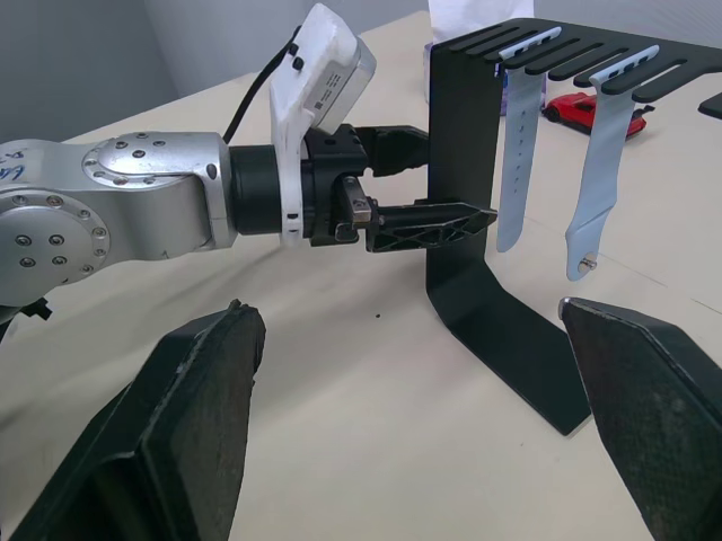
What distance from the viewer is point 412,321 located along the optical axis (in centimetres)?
28.9

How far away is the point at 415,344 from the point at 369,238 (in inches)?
3.42

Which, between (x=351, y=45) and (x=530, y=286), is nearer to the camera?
(x=351, y=45)

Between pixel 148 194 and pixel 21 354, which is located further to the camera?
pixel 21 354

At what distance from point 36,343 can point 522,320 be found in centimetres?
32.6

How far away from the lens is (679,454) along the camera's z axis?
0.064 metres

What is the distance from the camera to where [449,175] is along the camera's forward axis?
238 millimetres

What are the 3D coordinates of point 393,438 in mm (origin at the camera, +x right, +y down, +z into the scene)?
(17, 90, 232)

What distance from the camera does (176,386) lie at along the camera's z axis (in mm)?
62

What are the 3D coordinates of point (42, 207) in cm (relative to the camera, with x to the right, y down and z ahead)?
(-13.3, -2.4, 18.6)

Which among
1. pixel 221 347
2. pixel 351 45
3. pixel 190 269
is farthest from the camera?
pixel 190 269

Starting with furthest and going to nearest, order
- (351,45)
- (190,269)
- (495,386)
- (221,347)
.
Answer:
1. (190,269)
2. (495,386)
3. (351,45)
4. (221,347)

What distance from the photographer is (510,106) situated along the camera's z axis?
0.659 feet

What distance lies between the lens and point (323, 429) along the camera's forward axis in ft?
0.784

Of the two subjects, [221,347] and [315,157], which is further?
[315,157]

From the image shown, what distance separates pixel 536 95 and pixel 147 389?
204mm

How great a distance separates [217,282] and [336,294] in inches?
3.65

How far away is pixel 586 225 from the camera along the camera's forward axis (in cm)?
21.6

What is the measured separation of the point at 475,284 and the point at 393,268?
61 millimetres

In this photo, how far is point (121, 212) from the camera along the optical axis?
0.655 feet

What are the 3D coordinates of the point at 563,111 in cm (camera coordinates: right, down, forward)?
(21.1, -16.0, 45.9)

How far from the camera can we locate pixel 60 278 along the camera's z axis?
0.206m
